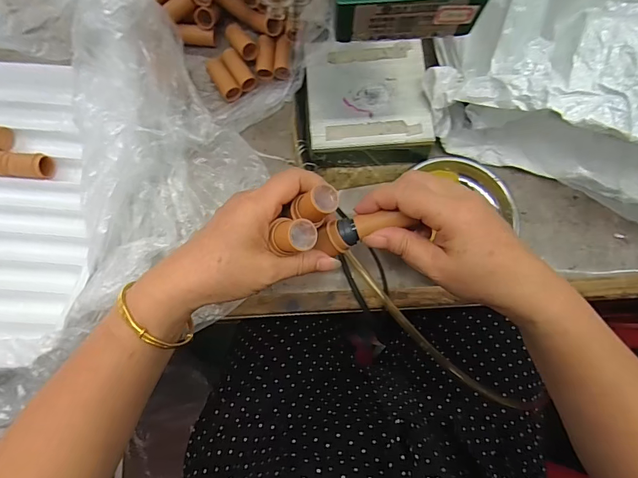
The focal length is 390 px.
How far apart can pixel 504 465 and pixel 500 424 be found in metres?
0.04

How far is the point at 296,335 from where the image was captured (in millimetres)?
471

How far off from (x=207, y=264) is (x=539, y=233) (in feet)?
1.13

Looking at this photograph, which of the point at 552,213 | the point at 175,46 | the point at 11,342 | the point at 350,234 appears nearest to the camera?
the point at 350,234

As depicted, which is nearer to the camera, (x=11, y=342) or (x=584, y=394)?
(x=584, y=394)

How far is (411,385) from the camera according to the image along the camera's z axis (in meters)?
0.45

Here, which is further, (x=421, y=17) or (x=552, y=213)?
(x=552, y=213)

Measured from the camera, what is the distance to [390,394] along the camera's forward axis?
1.377 ft

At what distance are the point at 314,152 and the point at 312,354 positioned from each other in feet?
0.79

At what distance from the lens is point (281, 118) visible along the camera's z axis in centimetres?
44.1

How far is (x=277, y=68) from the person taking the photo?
0.44 meters

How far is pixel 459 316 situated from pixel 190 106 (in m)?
0.40

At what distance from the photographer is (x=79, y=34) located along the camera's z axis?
33.5cm

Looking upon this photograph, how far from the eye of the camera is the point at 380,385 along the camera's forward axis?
0.44 metres

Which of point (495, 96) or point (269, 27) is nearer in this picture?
point (495, 96)

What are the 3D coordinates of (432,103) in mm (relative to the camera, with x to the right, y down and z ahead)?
(113, -135, 390)

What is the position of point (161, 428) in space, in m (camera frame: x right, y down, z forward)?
(-0.242, 0.291, 0.601)

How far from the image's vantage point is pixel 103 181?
34.9 cm

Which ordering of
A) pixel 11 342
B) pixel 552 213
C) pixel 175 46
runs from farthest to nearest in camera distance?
pixel 552 213, pixel 175 46, pixel 11 342

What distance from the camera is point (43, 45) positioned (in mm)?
426

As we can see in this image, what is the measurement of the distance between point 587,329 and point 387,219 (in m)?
0.14

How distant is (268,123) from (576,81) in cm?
29.7

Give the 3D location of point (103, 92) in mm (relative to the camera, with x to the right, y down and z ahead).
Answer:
(-197, -135, 359)
